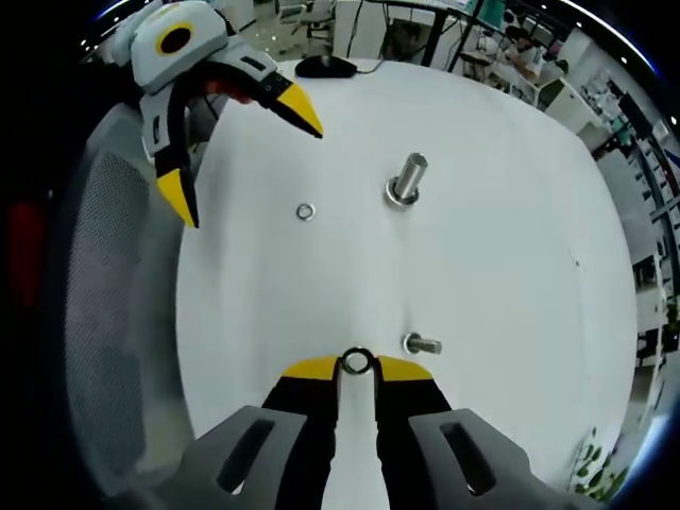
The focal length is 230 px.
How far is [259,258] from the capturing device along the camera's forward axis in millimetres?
207

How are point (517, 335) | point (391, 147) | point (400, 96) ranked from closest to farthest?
1. point (517, 335)
2. point (391, 147)
3. point (400, 96)

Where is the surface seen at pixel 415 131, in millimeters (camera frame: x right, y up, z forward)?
(95, 183, 274)

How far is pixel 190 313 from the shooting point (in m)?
0.18

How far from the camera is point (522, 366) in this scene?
19.2 centimetres

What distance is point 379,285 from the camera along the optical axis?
209 mm

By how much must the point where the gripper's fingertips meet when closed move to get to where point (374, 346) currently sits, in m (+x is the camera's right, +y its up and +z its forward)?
(0.019, -0.017, 0.067)

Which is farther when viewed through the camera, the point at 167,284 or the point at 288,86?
the point at 167,284

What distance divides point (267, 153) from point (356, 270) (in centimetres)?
18.1

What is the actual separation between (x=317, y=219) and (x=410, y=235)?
0.317ft

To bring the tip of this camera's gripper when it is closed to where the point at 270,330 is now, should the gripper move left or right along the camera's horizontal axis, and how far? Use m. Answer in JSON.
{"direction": "left", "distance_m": 0.075}

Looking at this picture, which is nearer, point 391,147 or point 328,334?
point 328,334

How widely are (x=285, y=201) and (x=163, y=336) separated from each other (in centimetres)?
20.2

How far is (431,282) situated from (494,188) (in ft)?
0.58

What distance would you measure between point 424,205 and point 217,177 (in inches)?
9.82

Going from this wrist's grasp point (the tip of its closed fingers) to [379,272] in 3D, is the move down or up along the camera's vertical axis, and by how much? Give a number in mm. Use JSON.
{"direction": "up", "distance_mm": 50}

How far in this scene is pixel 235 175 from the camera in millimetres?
232

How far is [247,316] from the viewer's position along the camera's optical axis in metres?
0.19

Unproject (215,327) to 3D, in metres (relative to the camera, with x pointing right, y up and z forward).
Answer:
(-0.130, -0.066, 0.184)

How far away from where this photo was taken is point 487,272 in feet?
0.72

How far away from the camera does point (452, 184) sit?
25.1 cm

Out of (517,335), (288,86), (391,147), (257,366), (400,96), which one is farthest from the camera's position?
(400,96)

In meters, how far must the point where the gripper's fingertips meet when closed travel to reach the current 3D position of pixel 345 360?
0.006

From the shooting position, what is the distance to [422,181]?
24.7 centimetres

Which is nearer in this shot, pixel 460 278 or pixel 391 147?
pixel 460 278

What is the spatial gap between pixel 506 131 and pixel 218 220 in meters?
0.51

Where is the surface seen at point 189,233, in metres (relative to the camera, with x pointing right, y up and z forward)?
(-0.180, 0.030, 0.208)
